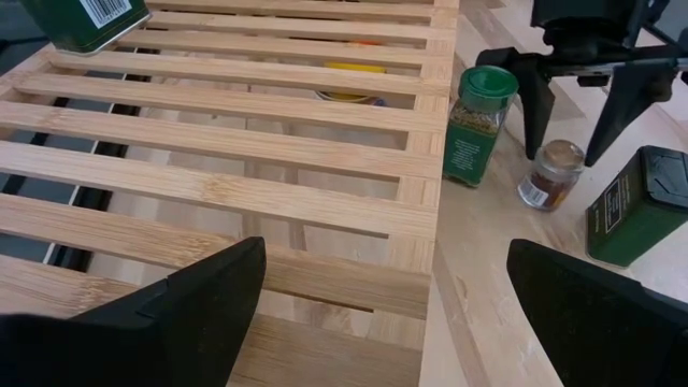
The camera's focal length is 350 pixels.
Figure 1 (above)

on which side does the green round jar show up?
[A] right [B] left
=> [A] right
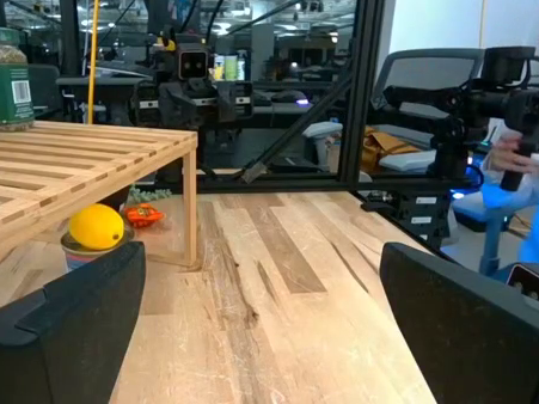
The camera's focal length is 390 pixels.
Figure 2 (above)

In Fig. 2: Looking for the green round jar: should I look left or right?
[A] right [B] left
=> [B] left
